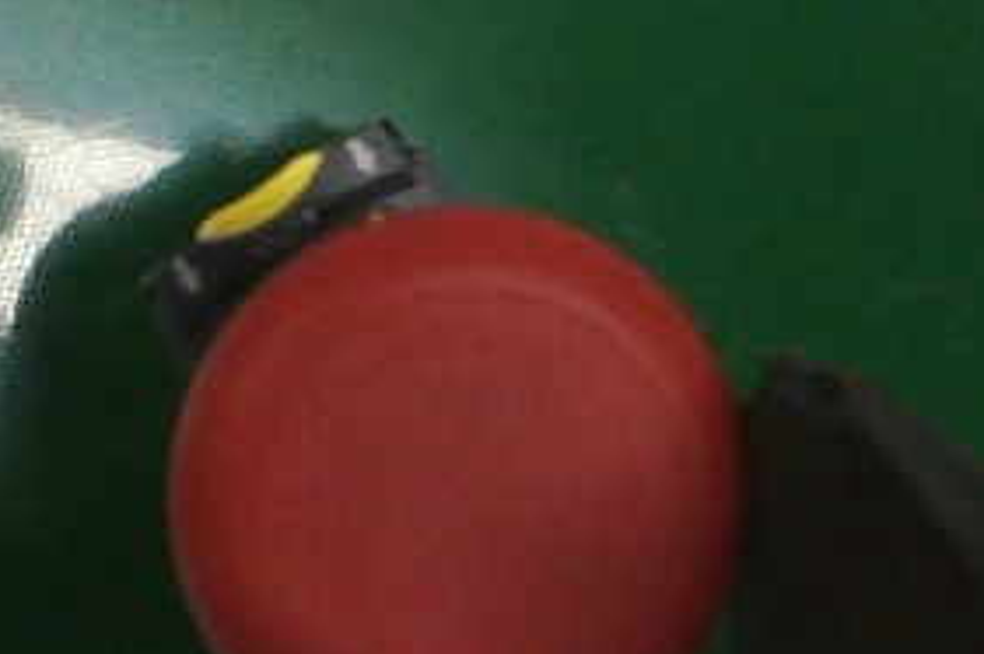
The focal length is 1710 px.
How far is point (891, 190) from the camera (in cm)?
20.4
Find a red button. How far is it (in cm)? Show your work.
Position in the image: (460, 480)
Edges: (173, 493), (740, 493)
Size in pixels = 740 - 173 = 567 px
Physical size ≈ 3.9 cm
Distance = focal length × physical size / size in pixels = 1710 × 3.9 / 567 = 11.8 cm
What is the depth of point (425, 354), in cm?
11.5
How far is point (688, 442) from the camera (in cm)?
11.7
